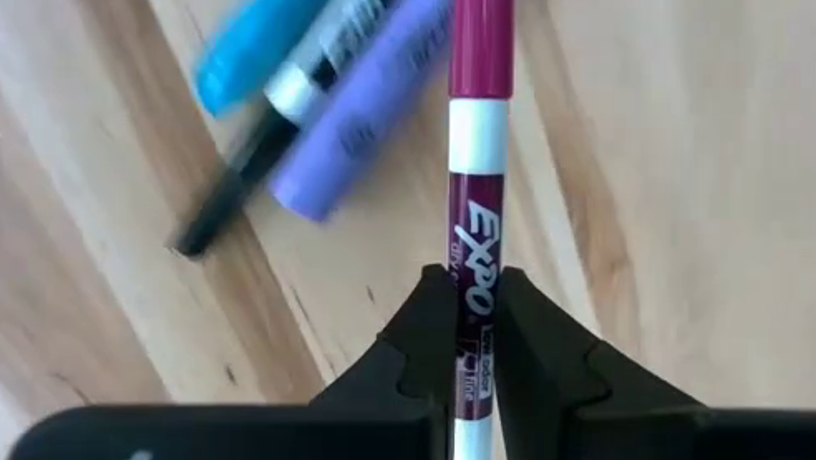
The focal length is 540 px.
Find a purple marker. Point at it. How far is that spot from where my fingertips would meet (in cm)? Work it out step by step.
Where the fingertips would meet: pixel (481, 299), depth ≈ 11.0 cm
Purple marker: pixel (330, 158), depth ≈ 13.2 cm
Forward = object depth − fingertip depth = 13.2 − 11.0 = 2.2 cm
Right of the fingertips ≈ -3.5 cm
Down from the fingertips ≈ -3.1 cm
Straight-line distance = √(forward² + right² + down²) = √(2.2² + (-3.5)² + (-3.1)²) = 5.2 cm
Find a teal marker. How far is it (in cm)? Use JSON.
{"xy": [267, 27], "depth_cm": 12.8}
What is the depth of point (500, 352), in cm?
8.7
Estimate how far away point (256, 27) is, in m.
0.128
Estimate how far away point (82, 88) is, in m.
0.136
